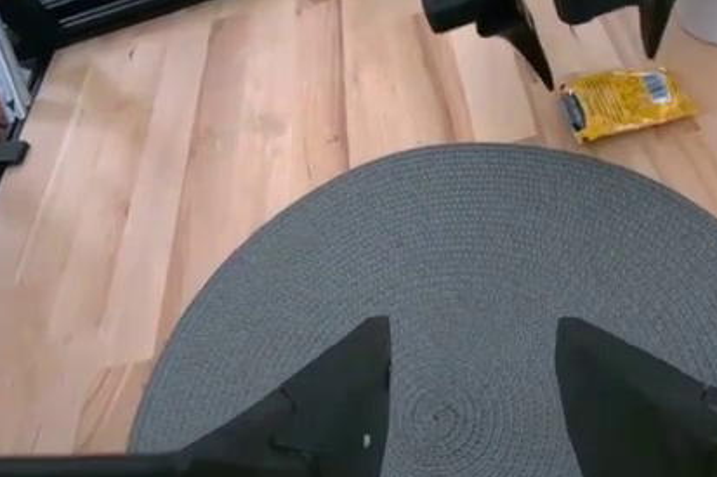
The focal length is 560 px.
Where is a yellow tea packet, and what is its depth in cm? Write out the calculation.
Pixel: (617, 101)
Edge pixels: (566, 113), (675, 85)
Apparent span = sqrt((675 - 566)^2 + (113 - 85)^2) = 113 px
Real span: about 7.1 cm
Depth = focal length * real span / apparent span = 560 * 7.1 / 113 = 35.2 cm
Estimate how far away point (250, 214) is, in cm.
40.6
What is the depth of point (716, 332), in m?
0.281
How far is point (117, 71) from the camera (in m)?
0.561
